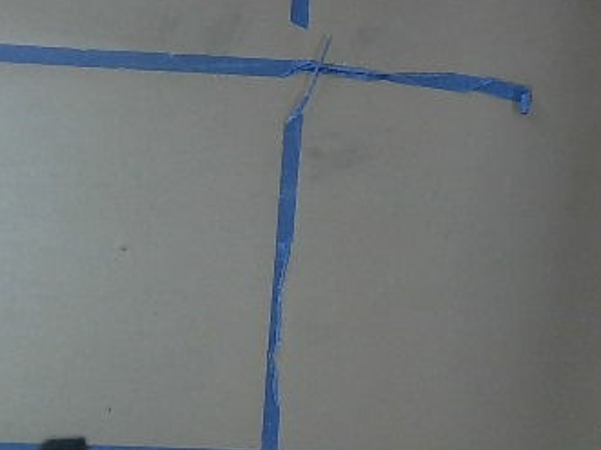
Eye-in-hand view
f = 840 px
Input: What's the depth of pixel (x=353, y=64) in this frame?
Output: Somewhere near 18.5in.
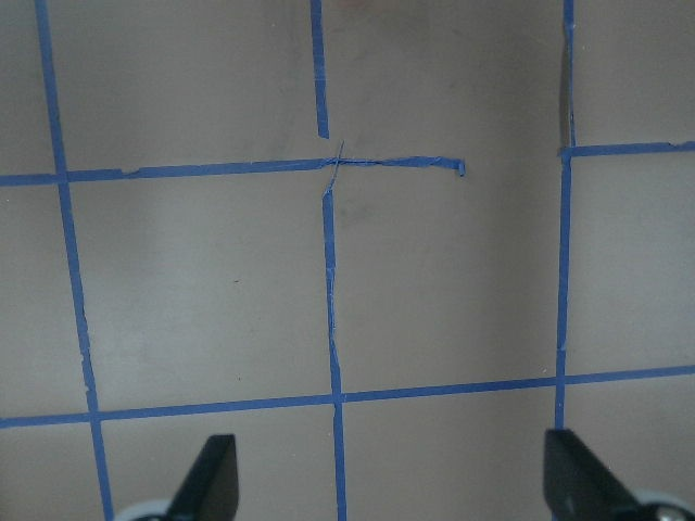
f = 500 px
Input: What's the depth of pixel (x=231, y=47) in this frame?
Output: Somewhere near 18.1in.
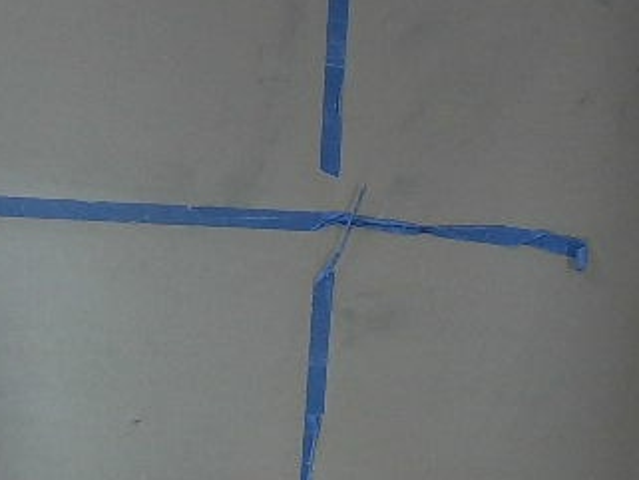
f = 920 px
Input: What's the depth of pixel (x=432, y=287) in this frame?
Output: Somewhere near 18.9in.
